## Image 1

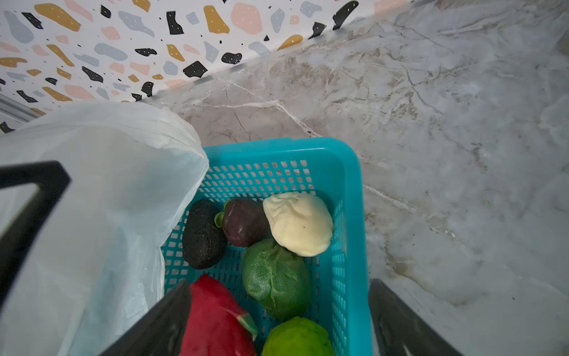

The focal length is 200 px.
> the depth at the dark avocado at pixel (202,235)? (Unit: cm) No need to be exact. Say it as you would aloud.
Twenty-five centimetres
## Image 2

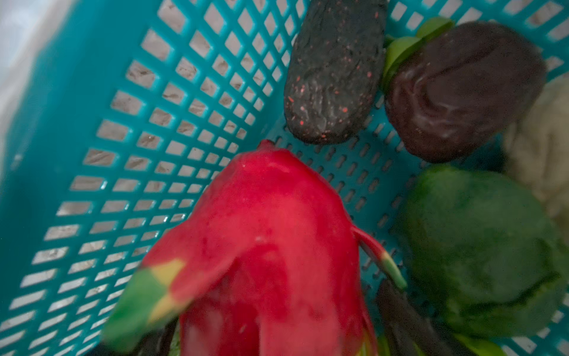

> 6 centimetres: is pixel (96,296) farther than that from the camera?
Yes
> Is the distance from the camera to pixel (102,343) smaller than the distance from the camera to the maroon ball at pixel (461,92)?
Yes
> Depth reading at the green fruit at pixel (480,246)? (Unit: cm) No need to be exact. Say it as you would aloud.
Eight centimetres
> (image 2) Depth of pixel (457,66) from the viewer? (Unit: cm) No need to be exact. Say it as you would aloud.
Nine centimetres
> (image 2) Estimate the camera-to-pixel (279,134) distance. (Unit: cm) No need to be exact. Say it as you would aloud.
Fifteen centimetres
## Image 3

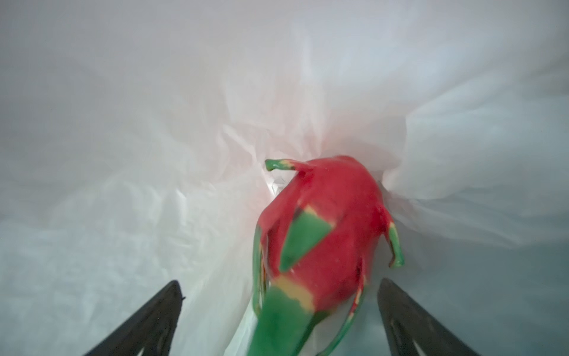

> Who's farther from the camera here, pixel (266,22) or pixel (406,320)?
Pixel (266,22)
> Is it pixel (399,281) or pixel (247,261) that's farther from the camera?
Pixel (247,261)
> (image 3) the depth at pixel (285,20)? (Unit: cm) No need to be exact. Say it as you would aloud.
Twenty-two centimetres
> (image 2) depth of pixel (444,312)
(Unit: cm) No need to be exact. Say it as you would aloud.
Ten centimetres
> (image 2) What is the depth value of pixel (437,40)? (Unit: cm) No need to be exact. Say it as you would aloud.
Nine centimetres
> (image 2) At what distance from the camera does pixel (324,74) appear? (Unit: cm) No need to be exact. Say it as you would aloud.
Nine centimetres
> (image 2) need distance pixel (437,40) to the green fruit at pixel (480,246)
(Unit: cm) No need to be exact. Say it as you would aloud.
Nine centimetres
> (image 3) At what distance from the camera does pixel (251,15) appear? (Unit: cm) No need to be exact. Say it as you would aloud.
Twenty-three centimetres
